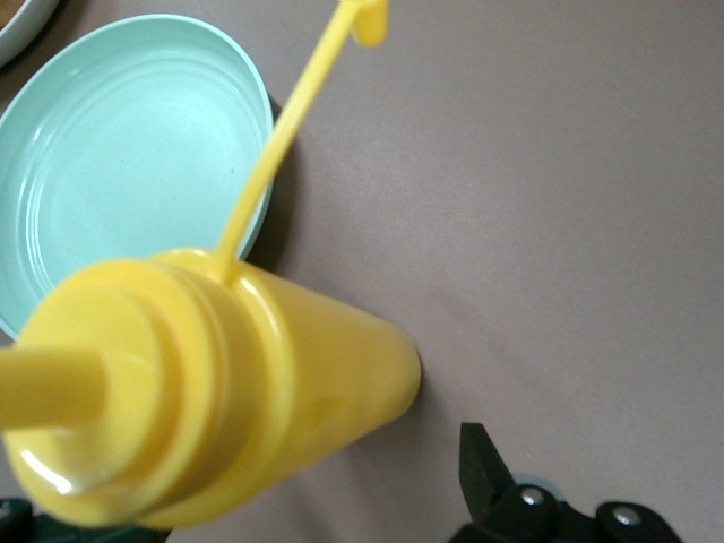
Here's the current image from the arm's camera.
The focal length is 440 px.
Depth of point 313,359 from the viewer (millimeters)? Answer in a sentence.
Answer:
Point 313,359 sits 83 mm from the camera.
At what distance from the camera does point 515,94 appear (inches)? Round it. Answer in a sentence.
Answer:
Point 515,94 appears at a camera distance of 8 in.
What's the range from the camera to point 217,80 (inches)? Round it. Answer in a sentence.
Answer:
In this image, the depth of point 217,80 is roughly 10 in.
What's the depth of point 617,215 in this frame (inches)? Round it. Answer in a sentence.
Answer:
Along the camera's viewing axis, point 617,215 is 7 in out.
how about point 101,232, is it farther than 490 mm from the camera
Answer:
No
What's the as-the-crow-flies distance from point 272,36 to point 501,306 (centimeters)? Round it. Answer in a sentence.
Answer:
The Euclidean distance from point 272,36 to point 501,306 measures 20 cm.
